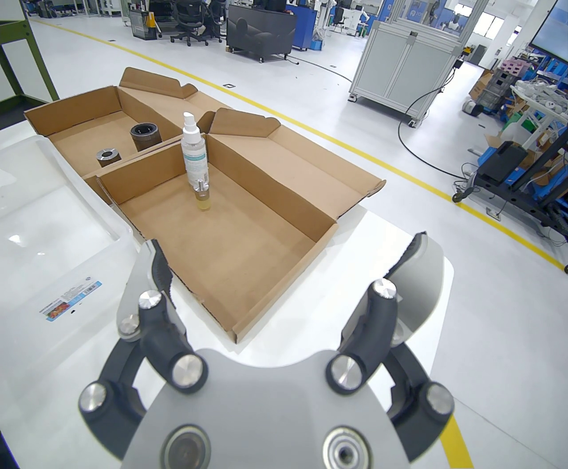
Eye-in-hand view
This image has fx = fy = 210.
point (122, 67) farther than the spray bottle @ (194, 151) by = 199.4 cm
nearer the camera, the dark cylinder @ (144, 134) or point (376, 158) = The dark cylinder @ (144, 134)
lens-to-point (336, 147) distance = 184.1 cm
